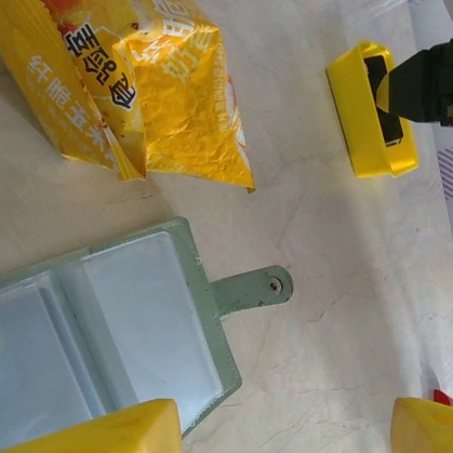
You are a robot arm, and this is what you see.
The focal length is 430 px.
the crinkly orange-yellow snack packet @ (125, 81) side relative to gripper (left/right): left
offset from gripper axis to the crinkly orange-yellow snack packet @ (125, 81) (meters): 0.05 to the left, 0.06 up
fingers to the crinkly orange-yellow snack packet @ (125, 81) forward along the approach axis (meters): 0.09
